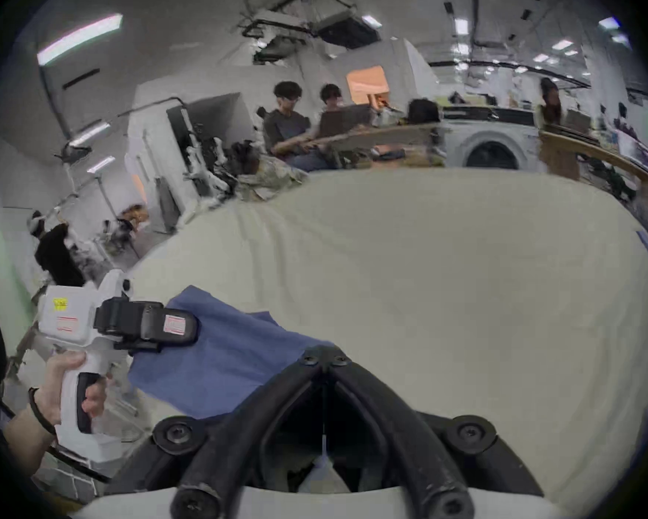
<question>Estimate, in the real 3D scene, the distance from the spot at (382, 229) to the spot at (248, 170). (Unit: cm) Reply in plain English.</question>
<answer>The distance separating the spot at (382, 229) and the spot at (248, 170) is roughly 478.4 cm.</answer>
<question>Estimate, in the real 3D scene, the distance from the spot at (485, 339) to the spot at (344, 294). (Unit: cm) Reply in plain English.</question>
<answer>The distance separating the spot at (485, 339) and the spot at (344, 294) is roughly 20.2 cm.</answer>
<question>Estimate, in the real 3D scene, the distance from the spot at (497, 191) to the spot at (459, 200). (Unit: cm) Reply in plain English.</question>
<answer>The distance separating the spot at (497, 191) and the spot at (459, 200) is roughly 16.2 cm.</answer>
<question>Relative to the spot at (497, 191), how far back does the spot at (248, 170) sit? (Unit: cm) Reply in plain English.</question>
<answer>From the viewpoint, the spot at (248, 170) is farther than the spot at (497, 191) by approximately 389.7 cm.</answer>
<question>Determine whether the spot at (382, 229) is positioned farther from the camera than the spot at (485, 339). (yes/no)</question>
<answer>yes</answer>
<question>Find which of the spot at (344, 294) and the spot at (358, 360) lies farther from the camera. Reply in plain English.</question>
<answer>In terms of distance to the camera, between the spot at (344, 294) and the spot at (358, 360) the larger belongs to the spot at (344, 294).</answer>
